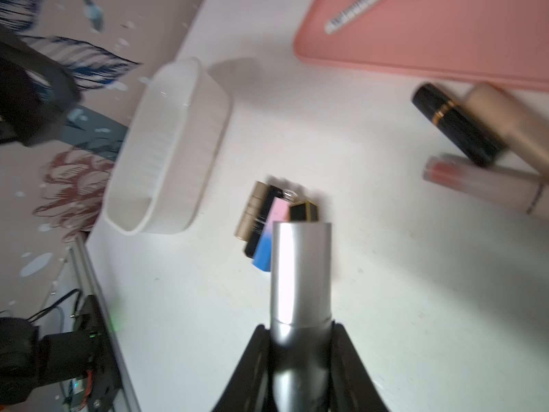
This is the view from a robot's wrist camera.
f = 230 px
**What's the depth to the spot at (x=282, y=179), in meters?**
Approximately 0.270 m

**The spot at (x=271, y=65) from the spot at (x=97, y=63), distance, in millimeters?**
Approximately 429 mm

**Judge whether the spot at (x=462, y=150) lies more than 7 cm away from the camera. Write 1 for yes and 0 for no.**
1

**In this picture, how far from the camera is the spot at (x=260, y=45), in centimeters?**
Approximately 36.2 cm

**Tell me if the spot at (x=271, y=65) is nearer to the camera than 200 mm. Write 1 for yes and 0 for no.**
0

